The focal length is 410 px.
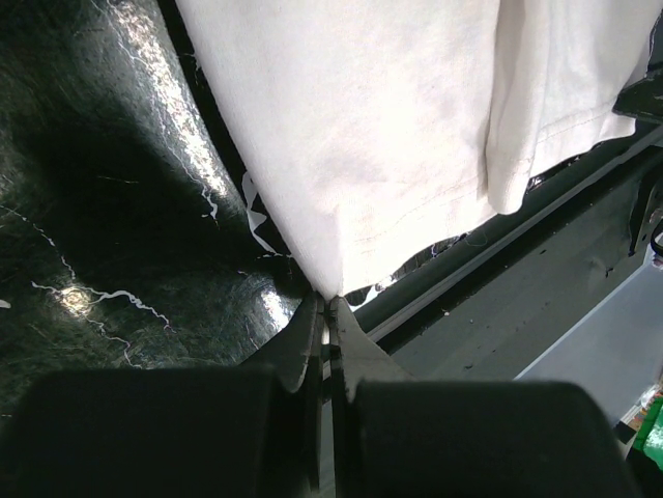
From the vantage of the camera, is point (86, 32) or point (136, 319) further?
point (136, 319)

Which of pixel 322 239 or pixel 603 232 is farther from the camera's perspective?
pixel 603 232

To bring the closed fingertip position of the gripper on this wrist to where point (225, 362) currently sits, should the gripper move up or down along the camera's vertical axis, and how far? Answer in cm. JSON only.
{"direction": "down", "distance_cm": 2.4}

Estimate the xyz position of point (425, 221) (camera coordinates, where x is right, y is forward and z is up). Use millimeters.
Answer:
(39, 172, 13)

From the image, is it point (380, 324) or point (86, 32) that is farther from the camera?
point (380, 324)

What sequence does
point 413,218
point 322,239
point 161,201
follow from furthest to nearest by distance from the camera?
point 413,218 → point 322,239 → point 161,201

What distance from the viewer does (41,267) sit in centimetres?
11.0

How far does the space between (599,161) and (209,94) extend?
0.265 meters

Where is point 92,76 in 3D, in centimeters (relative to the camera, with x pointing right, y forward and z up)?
(-5.9, 9.9, 4.4)

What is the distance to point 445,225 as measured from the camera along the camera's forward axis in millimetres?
179

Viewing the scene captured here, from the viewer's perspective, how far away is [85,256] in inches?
4.54

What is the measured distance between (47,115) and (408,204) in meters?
0.121

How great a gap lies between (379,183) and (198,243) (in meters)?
0.069

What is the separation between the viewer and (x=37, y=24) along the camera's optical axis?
9.0 centimetres

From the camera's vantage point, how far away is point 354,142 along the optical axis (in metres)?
0.140

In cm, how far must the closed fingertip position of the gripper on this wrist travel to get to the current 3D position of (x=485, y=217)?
9.1

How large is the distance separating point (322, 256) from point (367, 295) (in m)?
0.053

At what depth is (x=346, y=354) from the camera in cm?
8.9

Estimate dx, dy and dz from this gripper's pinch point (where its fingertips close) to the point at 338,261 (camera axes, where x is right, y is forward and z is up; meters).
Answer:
(0.004, 0.003, 0.016)

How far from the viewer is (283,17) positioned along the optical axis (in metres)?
0.109

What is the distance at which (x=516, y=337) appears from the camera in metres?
0.288

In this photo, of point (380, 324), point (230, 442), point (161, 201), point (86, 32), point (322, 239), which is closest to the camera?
point (230, 442)

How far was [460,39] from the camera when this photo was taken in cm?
14.3

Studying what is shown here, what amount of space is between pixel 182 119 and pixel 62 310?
0.217 feet

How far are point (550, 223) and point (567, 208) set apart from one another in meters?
0.020

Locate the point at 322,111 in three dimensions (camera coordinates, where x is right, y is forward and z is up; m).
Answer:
(-0.003, 0.128, 0.045)

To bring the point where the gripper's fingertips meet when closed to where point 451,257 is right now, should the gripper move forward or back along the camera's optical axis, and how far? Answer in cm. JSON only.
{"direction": "forward", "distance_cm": 7.2}
